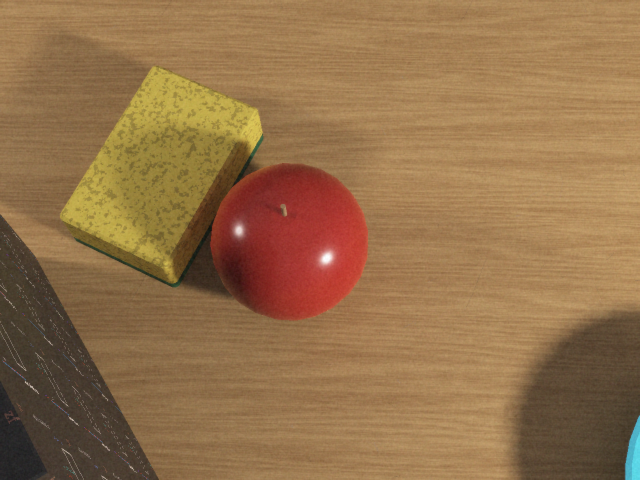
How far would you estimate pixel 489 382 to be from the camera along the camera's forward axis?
580 mm

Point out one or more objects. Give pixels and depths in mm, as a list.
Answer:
- sponge (163, 175): 594 mm

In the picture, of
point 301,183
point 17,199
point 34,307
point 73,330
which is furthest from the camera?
point 17,199

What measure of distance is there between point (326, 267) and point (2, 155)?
224 millimetres

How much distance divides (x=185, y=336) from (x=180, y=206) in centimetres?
7.1

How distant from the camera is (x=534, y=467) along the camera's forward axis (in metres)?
0.56

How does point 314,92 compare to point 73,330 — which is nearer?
point 73,330

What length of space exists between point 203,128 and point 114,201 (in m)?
0.06

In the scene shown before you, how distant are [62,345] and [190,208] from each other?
4.98 inches

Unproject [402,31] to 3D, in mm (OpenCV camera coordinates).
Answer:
(50, -126, 660)

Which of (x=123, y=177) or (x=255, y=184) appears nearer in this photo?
(x=255, y=184)

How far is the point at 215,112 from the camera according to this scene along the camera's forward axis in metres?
0.61

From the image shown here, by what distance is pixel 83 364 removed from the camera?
53.0 centimetres

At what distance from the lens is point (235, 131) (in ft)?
1.97

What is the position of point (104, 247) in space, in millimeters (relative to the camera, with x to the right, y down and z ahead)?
(-118, 4, 598)

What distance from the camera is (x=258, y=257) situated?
537 millimetres

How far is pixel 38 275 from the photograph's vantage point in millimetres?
568

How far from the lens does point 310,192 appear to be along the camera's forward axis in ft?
1.79
